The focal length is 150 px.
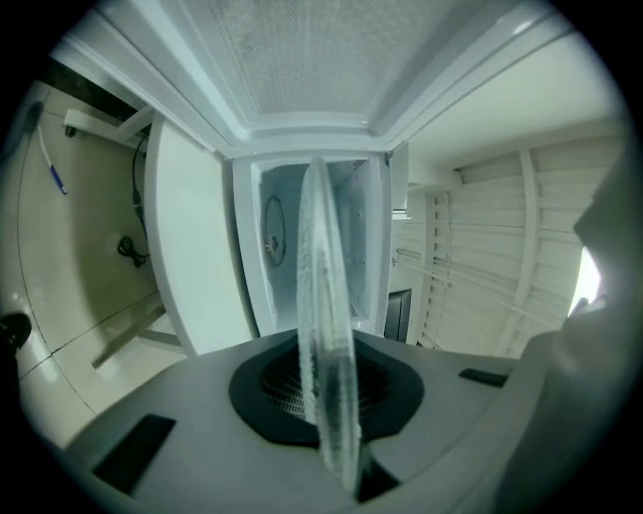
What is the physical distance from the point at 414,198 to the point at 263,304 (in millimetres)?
3189

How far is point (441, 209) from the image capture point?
2.089 m

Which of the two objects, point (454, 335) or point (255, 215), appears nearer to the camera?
point (255, 215)

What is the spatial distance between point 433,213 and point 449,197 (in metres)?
0.423

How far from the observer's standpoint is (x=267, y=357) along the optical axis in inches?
2.62

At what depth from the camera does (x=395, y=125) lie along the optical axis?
0.130 m

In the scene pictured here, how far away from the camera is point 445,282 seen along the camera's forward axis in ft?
7.089

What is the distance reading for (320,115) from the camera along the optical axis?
133 millimetres

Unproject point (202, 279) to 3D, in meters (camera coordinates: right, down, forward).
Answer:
(-0.141, 0.027, 0.150)

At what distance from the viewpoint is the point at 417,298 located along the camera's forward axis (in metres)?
2.775

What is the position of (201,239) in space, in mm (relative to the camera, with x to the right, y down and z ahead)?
(-144, -20, 152)

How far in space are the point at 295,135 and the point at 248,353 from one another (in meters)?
0.219

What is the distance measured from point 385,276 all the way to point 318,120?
25.6 cm

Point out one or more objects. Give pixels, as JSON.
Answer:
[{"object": "plate", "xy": [325, 281]}]

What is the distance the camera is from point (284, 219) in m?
0.466

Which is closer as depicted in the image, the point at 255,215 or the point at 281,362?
the point at 281,362

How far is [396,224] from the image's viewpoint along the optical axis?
335.0 cm

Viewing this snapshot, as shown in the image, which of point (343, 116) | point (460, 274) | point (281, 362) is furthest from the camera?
point (460, 274)
